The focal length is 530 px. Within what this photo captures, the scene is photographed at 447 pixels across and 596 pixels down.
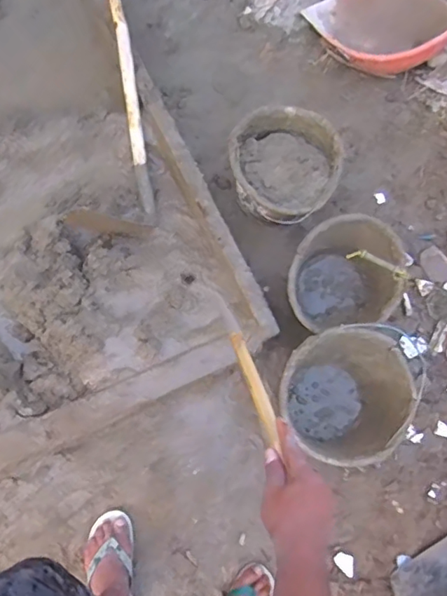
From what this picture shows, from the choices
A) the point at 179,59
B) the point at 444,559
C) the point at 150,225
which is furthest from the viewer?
the point at 179,59

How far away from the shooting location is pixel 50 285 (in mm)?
1329

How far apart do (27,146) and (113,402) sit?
2.488 feet

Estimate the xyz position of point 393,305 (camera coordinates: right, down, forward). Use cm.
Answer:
(38.0, 1.7, 121.1)

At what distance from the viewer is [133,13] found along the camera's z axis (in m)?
1.715

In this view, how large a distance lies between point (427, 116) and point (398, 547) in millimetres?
1201

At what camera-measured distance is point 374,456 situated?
113.3 cm

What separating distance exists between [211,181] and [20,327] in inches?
26.09

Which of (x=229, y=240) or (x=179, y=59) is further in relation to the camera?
(x=179, y=59)

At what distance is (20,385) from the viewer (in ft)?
4.182

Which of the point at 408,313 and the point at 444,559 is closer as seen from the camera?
the point at 444,559

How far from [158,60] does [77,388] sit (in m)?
1.055

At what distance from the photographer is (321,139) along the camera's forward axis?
1.416 m

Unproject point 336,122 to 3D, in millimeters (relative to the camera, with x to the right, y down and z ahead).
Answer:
(339, -528, 1615)

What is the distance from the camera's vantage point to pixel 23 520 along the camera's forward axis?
124.5cm

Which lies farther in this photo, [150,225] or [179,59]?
[179,59]

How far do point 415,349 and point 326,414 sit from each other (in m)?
0.293

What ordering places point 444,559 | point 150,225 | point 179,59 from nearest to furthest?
point 444,559 → point 150,225 → point 179,59

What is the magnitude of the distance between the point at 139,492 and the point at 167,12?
1.473 meters

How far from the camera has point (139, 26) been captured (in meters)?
1.701

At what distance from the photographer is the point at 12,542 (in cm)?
123.5

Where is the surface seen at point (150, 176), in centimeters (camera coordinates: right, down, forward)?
(-20.6, -34.0, 148.3)

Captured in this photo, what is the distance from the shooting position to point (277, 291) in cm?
145.4
